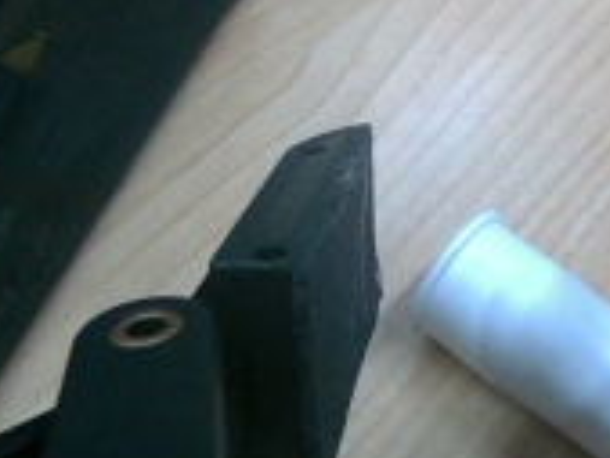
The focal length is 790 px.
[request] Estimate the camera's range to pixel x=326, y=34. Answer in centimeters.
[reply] Approx. 19.4 centimeters.
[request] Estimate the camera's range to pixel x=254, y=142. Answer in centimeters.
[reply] Approx. 18.2 centimeters.
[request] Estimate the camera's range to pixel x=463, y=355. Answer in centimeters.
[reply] Approx. 13.8 centimeters.
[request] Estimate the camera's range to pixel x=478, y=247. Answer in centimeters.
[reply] Approx. 13.4 centimeters.
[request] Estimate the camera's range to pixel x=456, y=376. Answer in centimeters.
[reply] Approx. 14.9 centimeters.
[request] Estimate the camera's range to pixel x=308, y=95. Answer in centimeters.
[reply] Approx. 18.6 centimeters.
